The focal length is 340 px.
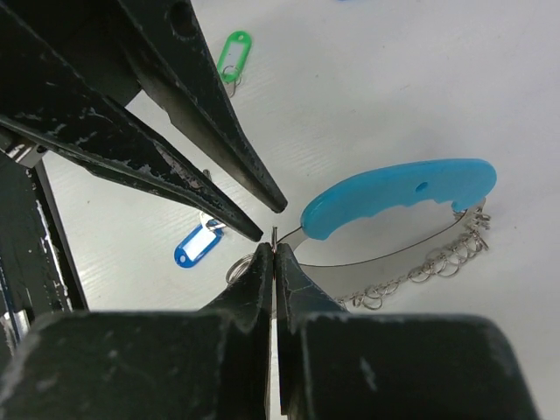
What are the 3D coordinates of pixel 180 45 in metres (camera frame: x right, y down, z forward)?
(-0.026, -0.043, 0.088)

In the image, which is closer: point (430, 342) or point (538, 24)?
point (430, 342)

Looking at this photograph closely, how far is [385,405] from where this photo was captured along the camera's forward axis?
30 mm

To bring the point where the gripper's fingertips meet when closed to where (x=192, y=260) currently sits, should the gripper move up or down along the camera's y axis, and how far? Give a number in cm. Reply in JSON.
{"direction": "down", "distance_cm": 2.4}

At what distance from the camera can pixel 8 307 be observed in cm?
31.3

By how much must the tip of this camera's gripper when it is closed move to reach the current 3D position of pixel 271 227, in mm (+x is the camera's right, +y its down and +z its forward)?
(-5, -3, 127)

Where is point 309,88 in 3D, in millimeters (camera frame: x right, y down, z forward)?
(24, -101, 282)

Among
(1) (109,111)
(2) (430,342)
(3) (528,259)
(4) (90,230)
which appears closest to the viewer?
(2) (430,342)

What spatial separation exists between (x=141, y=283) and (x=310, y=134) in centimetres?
19.2

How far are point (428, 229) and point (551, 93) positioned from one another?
0.437 feet

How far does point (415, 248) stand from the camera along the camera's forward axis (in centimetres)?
25.4

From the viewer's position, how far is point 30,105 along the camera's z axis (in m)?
0.070

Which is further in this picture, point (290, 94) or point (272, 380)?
point (290, 94)

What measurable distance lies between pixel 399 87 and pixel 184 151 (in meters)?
0.186

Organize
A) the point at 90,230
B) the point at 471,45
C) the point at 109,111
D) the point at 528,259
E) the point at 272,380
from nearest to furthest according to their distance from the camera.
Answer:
the point at 272,380 < the point at 109,111 < the point at 528,259 < the point at 471,45 < the point at 90,230

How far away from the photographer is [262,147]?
0.934ft

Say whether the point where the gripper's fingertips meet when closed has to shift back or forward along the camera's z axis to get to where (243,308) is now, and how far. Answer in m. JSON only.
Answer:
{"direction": "back", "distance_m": 0.070}

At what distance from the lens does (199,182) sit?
0.111 meters

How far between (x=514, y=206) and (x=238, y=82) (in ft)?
0.778

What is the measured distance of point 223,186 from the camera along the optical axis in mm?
288

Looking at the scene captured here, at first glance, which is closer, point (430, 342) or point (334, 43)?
point (430, 342)

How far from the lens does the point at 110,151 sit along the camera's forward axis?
0.289ft

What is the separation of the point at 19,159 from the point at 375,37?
26.1 centimetres

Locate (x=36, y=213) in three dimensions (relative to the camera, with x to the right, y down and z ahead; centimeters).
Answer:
(-23.0, 0.3, 31.9)

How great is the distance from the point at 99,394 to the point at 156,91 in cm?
8.8

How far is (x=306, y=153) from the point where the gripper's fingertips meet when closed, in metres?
0.144

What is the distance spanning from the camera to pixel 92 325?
0.034 meters
